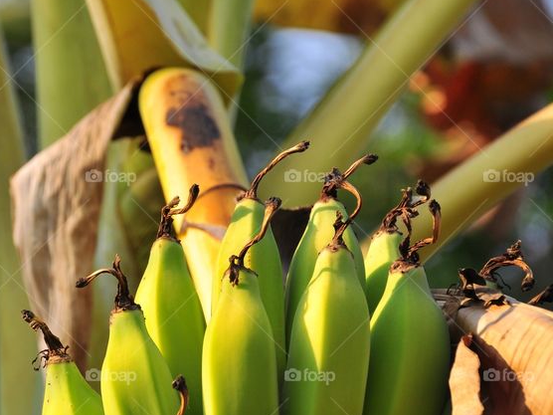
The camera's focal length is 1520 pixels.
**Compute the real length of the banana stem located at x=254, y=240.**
4.4 cm

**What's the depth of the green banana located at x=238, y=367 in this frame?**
69.3 cm

